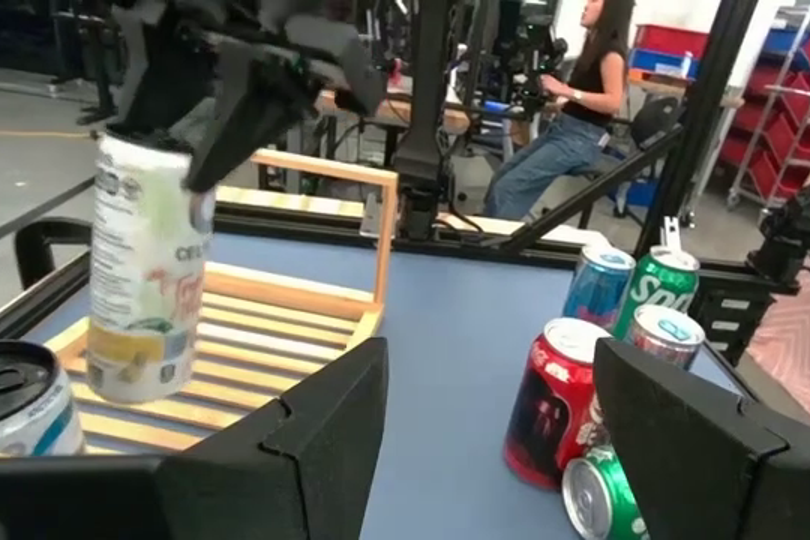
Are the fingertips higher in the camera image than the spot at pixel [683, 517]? yes
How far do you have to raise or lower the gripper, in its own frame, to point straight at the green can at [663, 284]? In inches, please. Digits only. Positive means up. -4.9
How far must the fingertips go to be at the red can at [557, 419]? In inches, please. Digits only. 10.1
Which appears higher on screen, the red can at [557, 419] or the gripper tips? the gripper tips
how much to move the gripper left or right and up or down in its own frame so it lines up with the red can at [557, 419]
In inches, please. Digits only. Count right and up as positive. [2.6, -6.2]
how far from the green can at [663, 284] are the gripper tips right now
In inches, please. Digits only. 17.3
